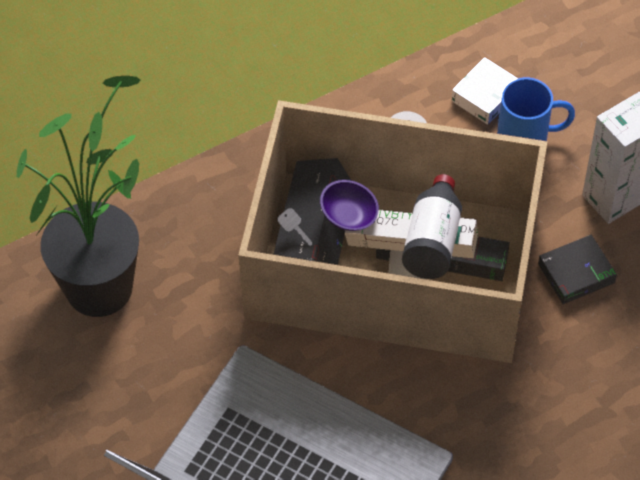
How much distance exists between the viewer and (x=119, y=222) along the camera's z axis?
2.640m

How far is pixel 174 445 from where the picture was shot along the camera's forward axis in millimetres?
2580

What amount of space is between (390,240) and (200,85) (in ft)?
4.862

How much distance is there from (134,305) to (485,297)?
0.517m

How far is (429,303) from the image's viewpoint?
8.406 feet

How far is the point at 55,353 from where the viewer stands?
8.761 ft

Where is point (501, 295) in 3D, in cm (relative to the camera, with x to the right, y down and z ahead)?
(23.8, 7.3, 251.6)

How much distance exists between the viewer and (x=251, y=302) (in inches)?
104.50

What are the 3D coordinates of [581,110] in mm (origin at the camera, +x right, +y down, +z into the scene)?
(394, -195, 2884)

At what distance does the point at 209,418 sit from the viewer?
2.601m

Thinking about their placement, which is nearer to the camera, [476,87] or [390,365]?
[390,365]

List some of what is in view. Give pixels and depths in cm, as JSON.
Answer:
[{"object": "mug", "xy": [530, 110], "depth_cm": 284.8}, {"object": "bowl", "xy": [349, 205], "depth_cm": 267.1}]

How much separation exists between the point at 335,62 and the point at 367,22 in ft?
0.422

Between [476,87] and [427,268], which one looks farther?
[476,87]

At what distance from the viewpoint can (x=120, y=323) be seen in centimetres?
269.5

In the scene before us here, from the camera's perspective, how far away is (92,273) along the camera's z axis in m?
2.596

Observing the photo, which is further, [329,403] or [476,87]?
[476,87]

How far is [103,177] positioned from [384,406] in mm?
1461
